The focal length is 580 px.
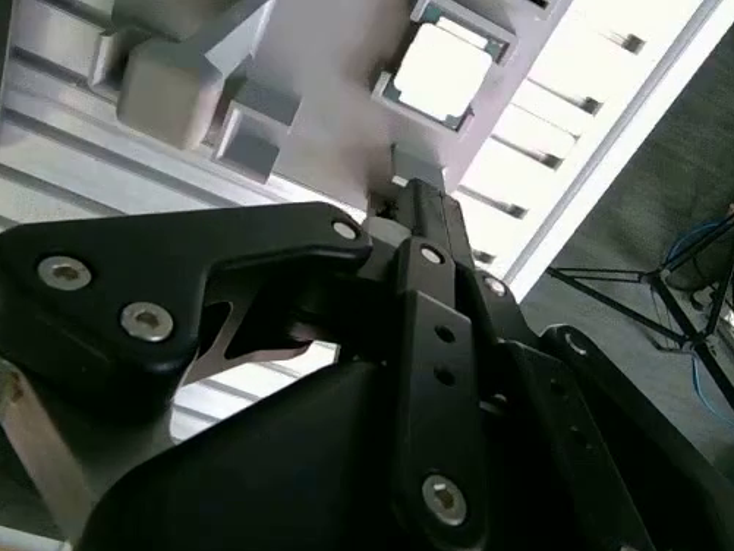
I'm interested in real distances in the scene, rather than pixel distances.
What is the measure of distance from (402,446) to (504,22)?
28.9 cm

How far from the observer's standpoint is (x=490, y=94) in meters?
0.325

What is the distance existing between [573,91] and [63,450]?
331 millimetres

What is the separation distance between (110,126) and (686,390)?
5.530ft

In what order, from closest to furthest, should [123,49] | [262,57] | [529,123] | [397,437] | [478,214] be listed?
1. [397,437]
2. [123,49]
3. [262,57]
4. [529,123]
5. [478,214]

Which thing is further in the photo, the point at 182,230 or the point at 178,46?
the point at 178,46

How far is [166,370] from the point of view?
6.9cm

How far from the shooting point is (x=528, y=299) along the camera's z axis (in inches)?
57.47

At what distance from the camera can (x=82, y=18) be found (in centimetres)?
31.8

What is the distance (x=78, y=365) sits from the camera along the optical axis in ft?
0.224

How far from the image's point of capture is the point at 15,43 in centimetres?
32.6

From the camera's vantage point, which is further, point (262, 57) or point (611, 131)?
point (611, 131)

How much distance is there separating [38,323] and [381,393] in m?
0.044

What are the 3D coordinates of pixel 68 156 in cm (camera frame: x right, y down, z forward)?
(-18.7, -7.5, 36.5)

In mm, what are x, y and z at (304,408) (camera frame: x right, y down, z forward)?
(-8, 17, 75)

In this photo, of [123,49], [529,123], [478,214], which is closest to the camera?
[123,49]

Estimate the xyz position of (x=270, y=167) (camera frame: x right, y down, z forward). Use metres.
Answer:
(-0.055, -0.061, 0.329)

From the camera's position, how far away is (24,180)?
1.230ft

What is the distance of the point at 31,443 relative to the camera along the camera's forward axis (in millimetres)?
73

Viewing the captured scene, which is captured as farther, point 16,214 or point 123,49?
point 16,214

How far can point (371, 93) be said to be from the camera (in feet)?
1.076

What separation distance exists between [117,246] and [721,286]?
1.221m
